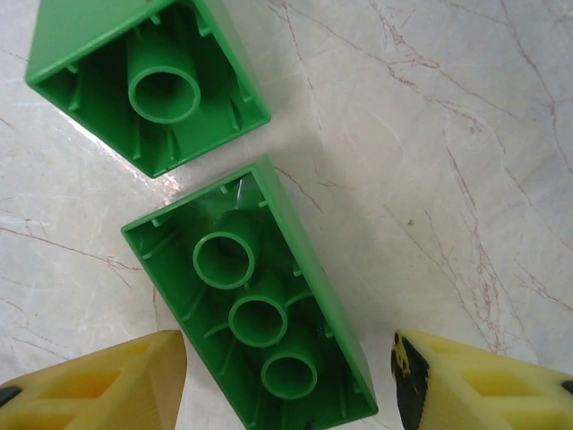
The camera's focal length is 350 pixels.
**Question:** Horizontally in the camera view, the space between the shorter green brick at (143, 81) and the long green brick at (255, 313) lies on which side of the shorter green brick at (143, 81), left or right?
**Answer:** right

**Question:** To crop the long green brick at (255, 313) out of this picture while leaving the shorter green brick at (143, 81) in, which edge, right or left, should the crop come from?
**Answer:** right

